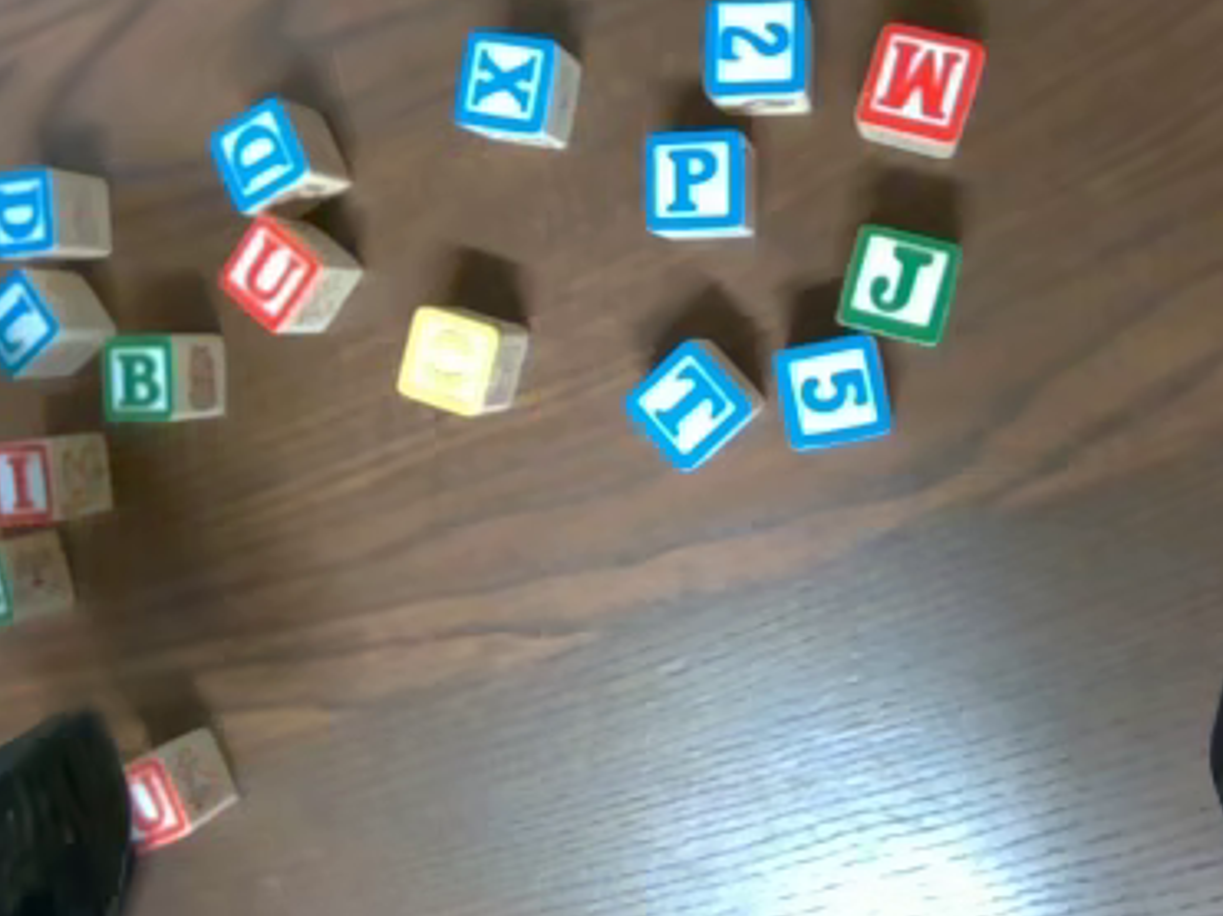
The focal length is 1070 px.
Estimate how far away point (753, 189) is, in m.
0.342
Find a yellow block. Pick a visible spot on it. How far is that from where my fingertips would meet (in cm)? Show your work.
Where the fingertips would meet: at (633, 770), depth ~ 9.5 cm
Yellow block: at (453, 347), depth ~ 34.9 cm
Ahead = object depth - fingertip depth = 34.9 - 9.5 = 25.4 cm
Right of the fingertips ~ -5.9 cm
Down from the fingertips ~ -4.4 cm
Total distance = sqrt(ahead**2 + right**2 + down**2) = sqrt(25.4**2 + (-5.9)**2 + (-4.4)**2) = 26.4 cm
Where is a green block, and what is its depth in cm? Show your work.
Location: (904, 265)
Opposite edges: (847, 273), (950, 296)
Size in the image = sqrt((950 - 847)**2 + (296 - 273)**2) = 106 px
Real size ~ 3.0 cm
Distance = focal length * real size / size in the image = 1070 * 3.0 / 106 = 30.3 cm
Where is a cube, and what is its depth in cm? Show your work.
Location: (519, 90)
Opposite edges: (510, 138), (526, 37)
Size in the image = sqrt((526 - 510)**2 + (138 - 37)**2) = 102 px
Real size ~ 3.2 cm
Distance = focal length * real size / size in the image = 1070 * 3.2 / 102 = 33.6 cm
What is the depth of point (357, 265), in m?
0.388
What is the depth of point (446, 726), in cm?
38.9
